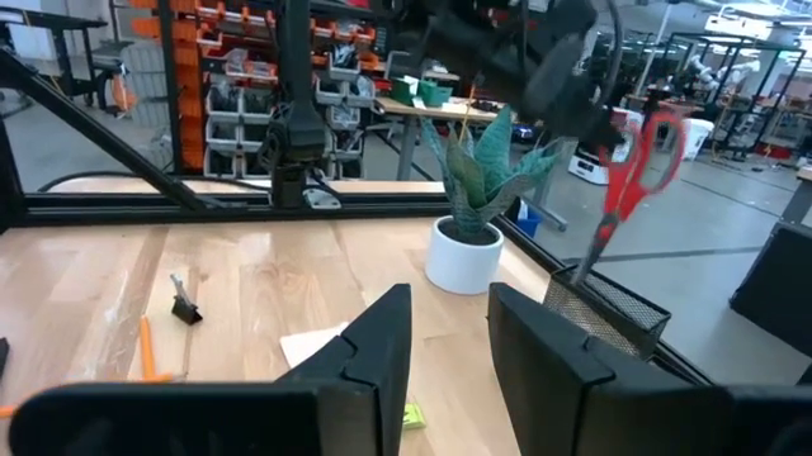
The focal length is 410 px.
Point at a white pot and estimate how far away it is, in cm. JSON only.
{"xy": [461, 264], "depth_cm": 52.3}
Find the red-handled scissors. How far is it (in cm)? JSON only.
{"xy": [627, 190], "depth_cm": 35.9}
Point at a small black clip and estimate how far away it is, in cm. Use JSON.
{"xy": [184, 309], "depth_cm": 42.3}
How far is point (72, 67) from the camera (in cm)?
358.7
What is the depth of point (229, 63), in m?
2.006
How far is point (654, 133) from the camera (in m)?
0.332
